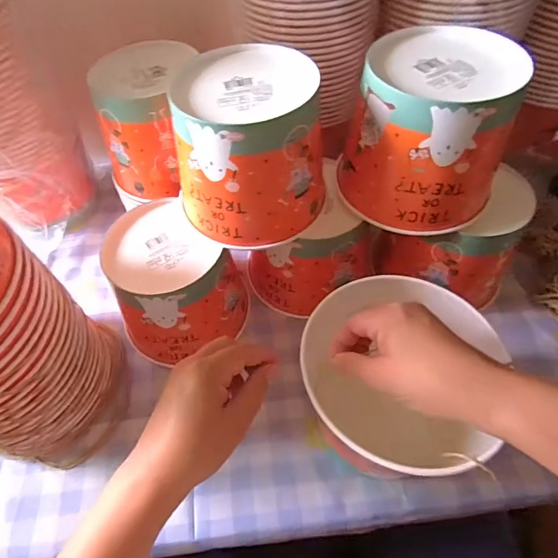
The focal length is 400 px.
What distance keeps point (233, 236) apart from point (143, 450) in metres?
0.203

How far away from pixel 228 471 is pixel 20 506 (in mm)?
211

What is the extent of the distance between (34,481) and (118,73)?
44.7cm

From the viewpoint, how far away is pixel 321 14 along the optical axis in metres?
0.405

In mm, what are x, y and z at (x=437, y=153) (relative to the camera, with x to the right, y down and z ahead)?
(132, -107, 343)

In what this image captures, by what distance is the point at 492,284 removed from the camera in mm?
486

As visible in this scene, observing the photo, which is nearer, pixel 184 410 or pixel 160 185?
pixel 184 410

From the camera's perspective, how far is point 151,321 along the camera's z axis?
0.413 m

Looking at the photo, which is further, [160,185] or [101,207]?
[101,207]

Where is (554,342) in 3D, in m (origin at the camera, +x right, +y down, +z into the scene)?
(0.314, 0.071, 0.495)

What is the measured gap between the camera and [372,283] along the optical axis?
1.232 feet

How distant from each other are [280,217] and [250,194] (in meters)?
0.043

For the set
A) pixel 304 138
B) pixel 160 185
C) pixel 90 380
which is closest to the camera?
pixel 304 138

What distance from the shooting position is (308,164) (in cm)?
36.3

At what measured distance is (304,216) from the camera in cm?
40.3

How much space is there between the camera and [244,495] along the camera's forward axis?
16.02 inches

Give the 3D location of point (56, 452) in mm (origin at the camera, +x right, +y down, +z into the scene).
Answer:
(-239, 184, 426)

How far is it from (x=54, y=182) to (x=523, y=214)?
0.559 m

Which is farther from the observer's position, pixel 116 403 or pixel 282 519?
pixel 116 403

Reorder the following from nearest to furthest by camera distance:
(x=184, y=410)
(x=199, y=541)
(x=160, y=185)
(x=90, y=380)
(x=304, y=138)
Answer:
(x=184, y=410) → (x=304, y=138) → (x=199, y=541) → (x=90, y=380) → (x=160, y=185)

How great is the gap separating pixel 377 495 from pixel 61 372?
1.081 ft

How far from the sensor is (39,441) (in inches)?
15.81

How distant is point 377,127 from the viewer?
1.172ft
